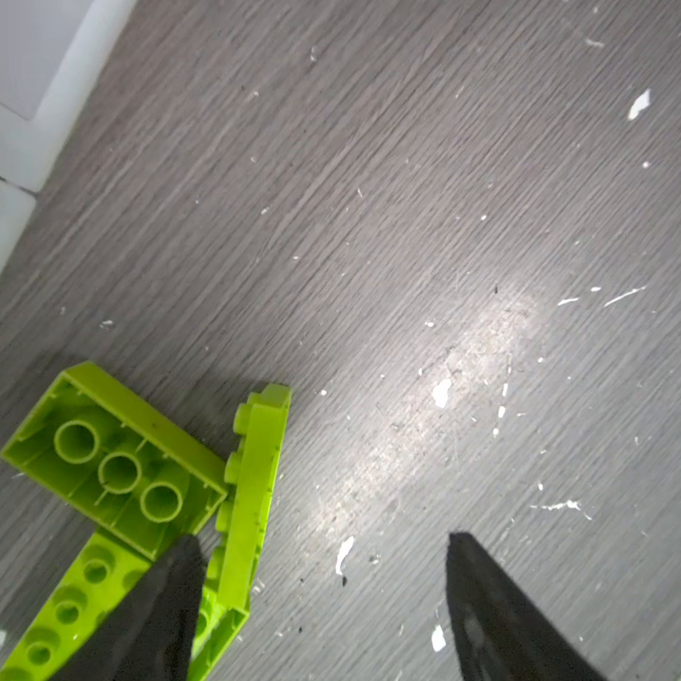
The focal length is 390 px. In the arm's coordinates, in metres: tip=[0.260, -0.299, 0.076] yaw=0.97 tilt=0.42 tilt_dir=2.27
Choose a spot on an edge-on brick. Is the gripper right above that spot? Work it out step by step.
Edge-on brick: at (254, 487)
Spot straight below the gripper: (296, 460)
Gap right in the picture: about -0.016 m
Gap up in the picture: about 0.004 m
Picture right, in the arm's axes = (cos(yaw), sin(yaw)) = (cos(0.97), sin(0.97)) = (0.565, 0.825)
Picture up, in the arm's axes = (-sin(yaw), cos(yaw)) = (-0.825, 0.565)
Move = gap right * picture right + gap up * picture up = -0.016 * (0.565, 0.825) + 0.004 * (-0.825, 0.565) = (-0.012, -0.011) m
Target = tip + move = (0.260, -0.299) + (-0.012, -0.011) = (0.248, -0.310) m
Length of the move = sqrt((-0.012)^2 + (-0.011)^2) = 0.016 m
Lined up (within 0.02 m)? 0.016 < 0.02, so yes
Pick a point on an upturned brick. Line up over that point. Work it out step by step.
Upturned brick: at (114, 469)
Spot straight below the gripper: (296, 460)
Gap right in the picture: about -0.063 m
Gap up in the picture: about 0.007 m (measured parallel to the ground, though from here the point appears below the landing spot)
Picture right, in the arm's axes = (cos(yaw), sin(yaw)) = (cos(0.97), sin(0.97)) = (0.565, 0.825)
Picture up, in the arm's axes = (-sin(yaw), cos(yaw)) = (-0.825, 0.565)
Move = gap right * picture right + gap up * picture up = -0.063 * (0.565, 0.825) + 0.007 * (-0.825, 0.565) = (-0.041, -0.048) m
Target = tip + move = (0.260, -0.299) + (-0.041, -0.048) = (0.219, -0.347) m
Length of the move = sqrt((-0.041)^2 + (-0.048)^2) = 0.063 m
Already lined up (within 0.02 m)? 0.063 >= 0.02, so no
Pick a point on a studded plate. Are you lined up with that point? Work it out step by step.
Studded plate: at (67, 601)
Spot straight below the gripper: (296, 460)
Gap right in the picture: about -0.078 m
Gap up in the picture: about -0.033 m
Picture right, in the arm's axes = (cos(yaw), sin(yaw)) = (cos(0.97), sin(0.97)) = (0.565, 0.825)
Picture up, in the arm's axes = (-sin(yaw), cos(yaw)) = (-0.825, 0.565)
Move = gap right * picture right + gap up * picture up = -0.078 * (0.565, 0.825) + (-0.033) * (-0.825, 0.565) = (-0.017, -0.083) m
Target = tip + move = (0.260, -0.299) + (-0.017, -0.083) = (0.243, -0.382) m
Length of the move = sqrt((-0.017)^2 + (-0.083)^2) = 0.085 m
Lined up (within 0.02 m)? 0.085 >= 0.02, so no
